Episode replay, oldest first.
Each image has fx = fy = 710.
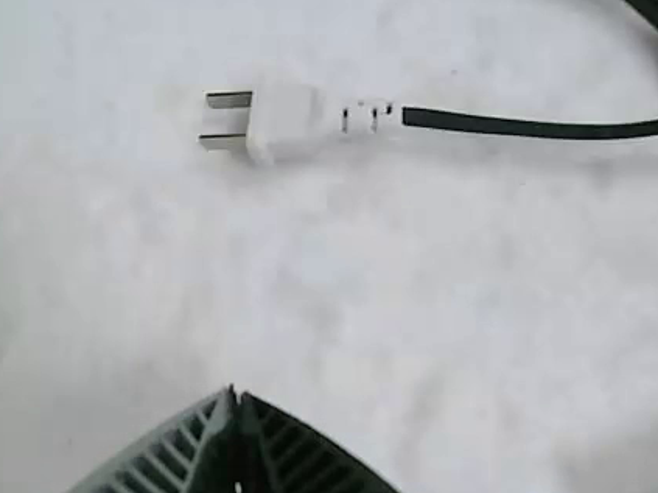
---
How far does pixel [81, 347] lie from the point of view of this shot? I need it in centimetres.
About 15.5 centimetres.

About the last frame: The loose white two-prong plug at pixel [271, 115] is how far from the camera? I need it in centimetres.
Depth: 16.0 centimetres.

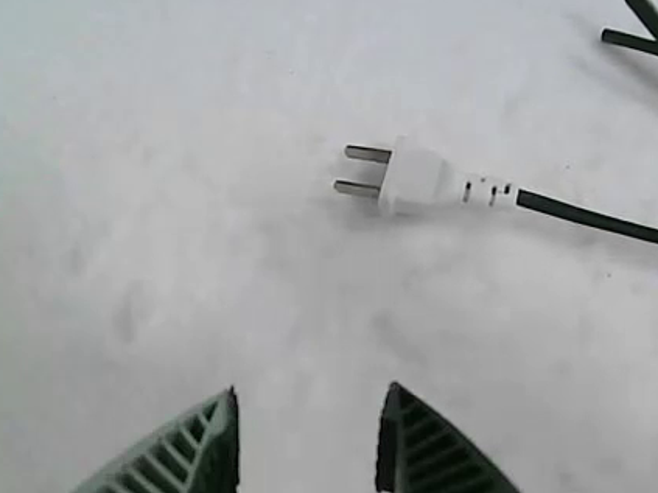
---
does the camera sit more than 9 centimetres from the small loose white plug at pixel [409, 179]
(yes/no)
Yes.

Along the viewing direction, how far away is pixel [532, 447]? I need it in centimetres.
Estimated at 17.1 centimetres.

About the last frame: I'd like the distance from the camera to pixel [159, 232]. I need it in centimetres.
Maybe 19.0 centimetres.

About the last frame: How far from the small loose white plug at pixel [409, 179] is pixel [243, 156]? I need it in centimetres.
The distance is about 4.7 centimetres.

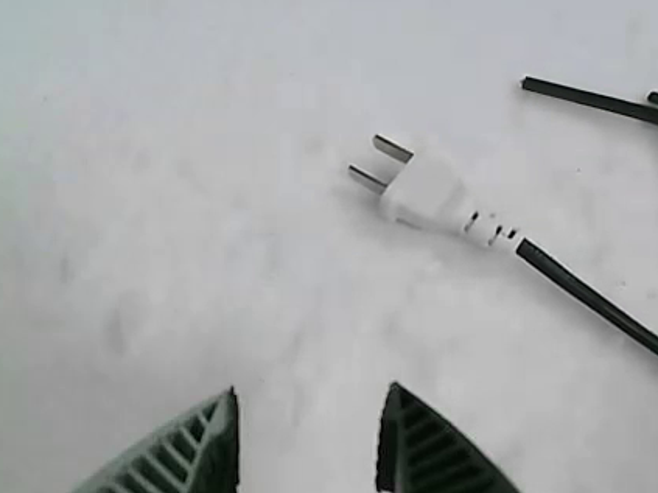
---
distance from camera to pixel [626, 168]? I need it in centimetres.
That's 19.3 centimetres.

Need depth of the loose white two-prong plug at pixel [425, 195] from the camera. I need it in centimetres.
Approximately 18.1 centimetres.

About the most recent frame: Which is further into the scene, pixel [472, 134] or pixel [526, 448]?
Pixel [472, 134], I'd say.

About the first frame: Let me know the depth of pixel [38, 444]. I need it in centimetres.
Approximately 14.9 centimetres.

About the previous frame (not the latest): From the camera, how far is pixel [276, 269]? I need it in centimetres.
18.6 centimetres.

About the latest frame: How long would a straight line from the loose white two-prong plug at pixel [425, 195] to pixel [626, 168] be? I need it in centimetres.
~5.4 centimetres

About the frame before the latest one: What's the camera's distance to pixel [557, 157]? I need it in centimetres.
It's about 19.8 centimetres away.

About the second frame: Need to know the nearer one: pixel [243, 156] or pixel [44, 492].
Pixel [44, 492] sits closer.

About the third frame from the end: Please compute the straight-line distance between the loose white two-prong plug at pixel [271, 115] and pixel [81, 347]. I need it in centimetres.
Straight line: 6.8 centimetres.

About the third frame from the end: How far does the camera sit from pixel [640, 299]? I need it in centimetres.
Around 15.4 centimetres.

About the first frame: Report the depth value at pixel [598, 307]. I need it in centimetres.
It's about 15.4 centimetres away.

